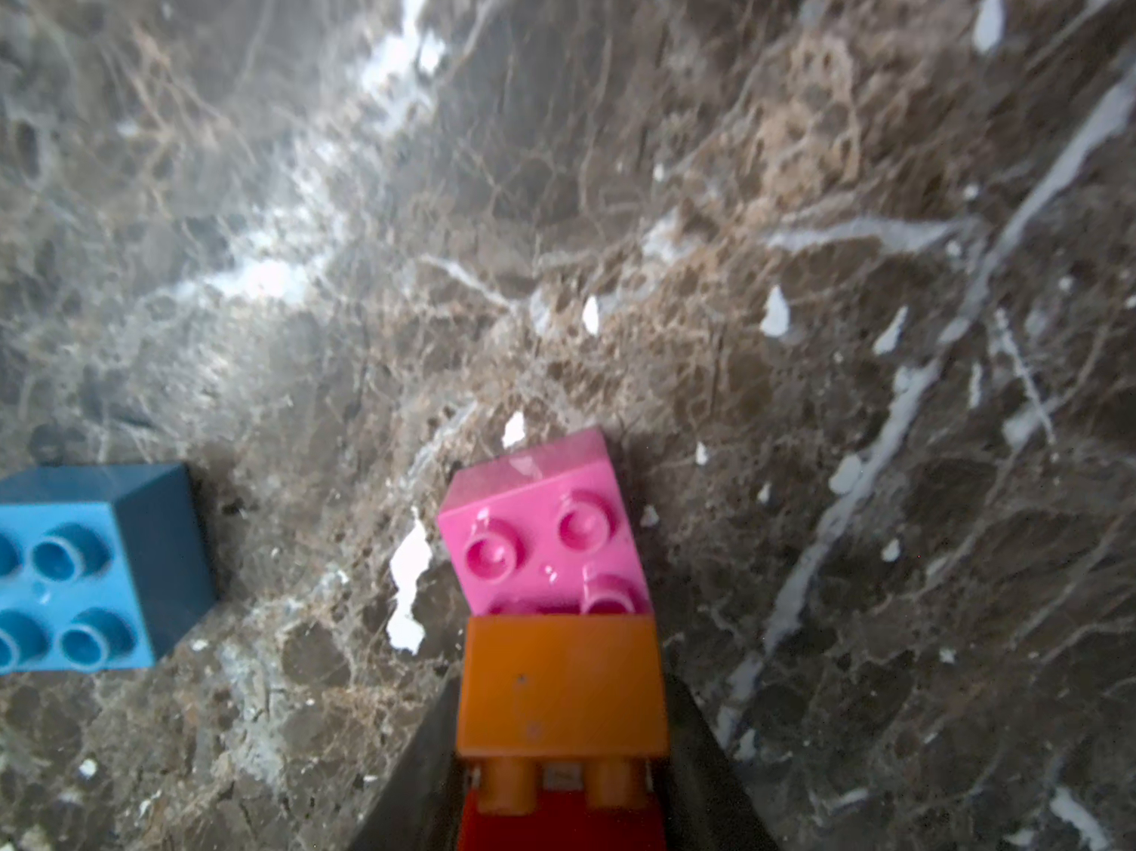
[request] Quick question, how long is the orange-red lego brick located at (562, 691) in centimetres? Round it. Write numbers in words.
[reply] three centimetres
